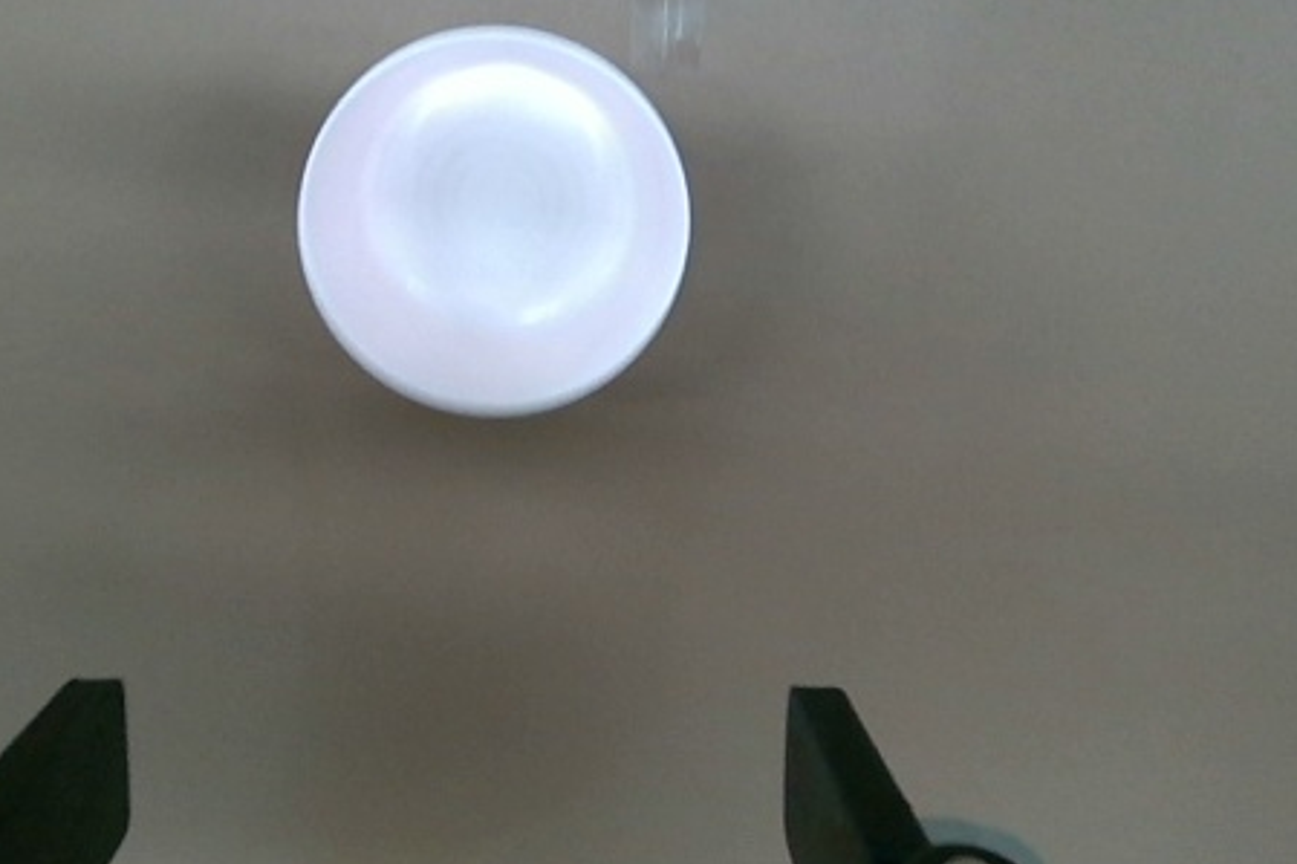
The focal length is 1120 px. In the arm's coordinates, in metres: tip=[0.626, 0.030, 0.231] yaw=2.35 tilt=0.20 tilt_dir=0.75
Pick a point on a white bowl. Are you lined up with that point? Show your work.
White bowl: at (495, 200)
Where the gripper would land: (504, 273)
Offset right in the image ≈ -0.003 m
Offset up in the image ≈ 0.025 m
Image right, in the arm's axes = (cos(yaw), sin(yaw)) = (cos(2.35), sin(2.35)) = (-0.703, 0.711)
Image up, in the arm's axes = (-sin(yaw), cos(yaw)) = (-0.711, -0.703)
Move = offset right · image right + offset up · image up = -0.003 · (-0.703, 0.711) + 0.025 · (-0.711, -0.703) = (-0.016, -0.020) m
Target = tip + move = (0.626, 0.030) + (-0.016, -0.020) = (0.610, 0.010) m
Distance to move = √((-0.016)² + (-0.020)²) = 0.026 m
Lined up (within 0.02 m)? 0.026 ≥ 0.02, so no
